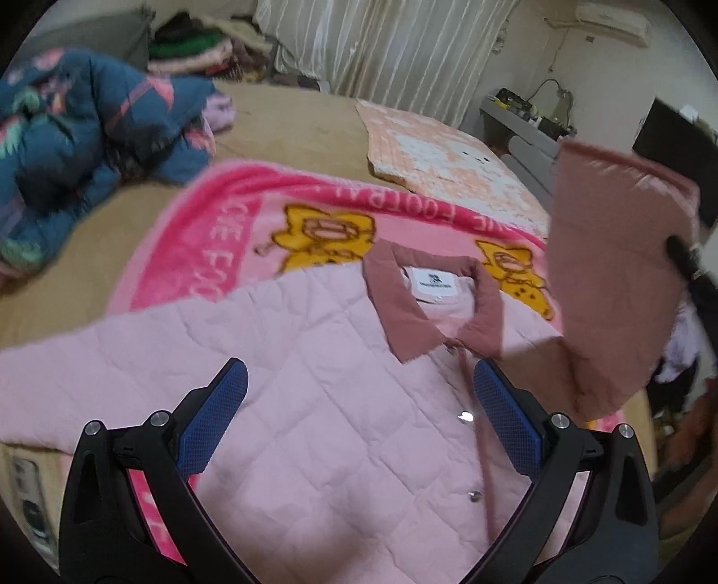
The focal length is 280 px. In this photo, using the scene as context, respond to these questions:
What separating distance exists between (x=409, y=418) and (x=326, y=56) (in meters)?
2.62

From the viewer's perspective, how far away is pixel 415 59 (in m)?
1.81

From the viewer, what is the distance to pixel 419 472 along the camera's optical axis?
0.767ft

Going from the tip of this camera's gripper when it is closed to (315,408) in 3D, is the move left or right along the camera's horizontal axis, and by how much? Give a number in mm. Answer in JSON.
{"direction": "left", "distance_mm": 43}

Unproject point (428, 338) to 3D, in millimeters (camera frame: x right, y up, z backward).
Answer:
(90, -67, -344)

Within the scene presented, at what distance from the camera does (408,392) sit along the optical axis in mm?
295

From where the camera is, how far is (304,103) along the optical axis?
1.00m

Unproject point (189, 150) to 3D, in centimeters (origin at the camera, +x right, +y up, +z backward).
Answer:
(-38.8, 31.1, -49.1)

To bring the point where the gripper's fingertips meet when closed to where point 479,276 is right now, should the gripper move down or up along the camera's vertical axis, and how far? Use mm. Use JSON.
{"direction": "up", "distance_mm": 50}

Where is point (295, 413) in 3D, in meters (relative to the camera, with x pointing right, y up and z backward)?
(-0.062, -0.124, -0.245)

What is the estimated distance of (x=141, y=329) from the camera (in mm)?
246

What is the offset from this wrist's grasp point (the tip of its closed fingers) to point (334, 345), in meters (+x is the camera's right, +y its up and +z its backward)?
(-0.026, -0.032, -0.178)

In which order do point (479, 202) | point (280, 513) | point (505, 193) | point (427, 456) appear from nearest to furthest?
point (280, 513) → point (427, 456) → point (479, 202) → point (505, 193)

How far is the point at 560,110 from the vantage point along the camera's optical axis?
1628 mm

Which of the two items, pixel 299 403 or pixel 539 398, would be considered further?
pixel 539 398

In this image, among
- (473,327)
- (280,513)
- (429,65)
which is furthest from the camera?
(429,65)

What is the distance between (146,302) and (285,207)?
29.1 cm

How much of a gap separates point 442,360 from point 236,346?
9.76 inches

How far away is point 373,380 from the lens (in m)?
0.29

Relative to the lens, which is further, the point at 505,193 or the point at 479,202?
the point at 505,193

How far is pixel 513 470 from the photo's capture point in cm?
24.4

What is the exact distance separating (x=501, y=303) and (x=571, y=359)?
0.19 m

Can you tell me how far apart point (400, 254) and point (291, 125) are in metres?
0.67

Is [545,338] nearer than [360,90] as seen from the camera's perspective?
Yes

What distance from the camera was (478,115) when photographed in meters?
2.26

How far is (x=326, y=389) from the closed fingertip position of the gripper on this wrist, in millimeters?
162

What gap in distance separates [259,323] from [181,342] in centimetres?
9.5
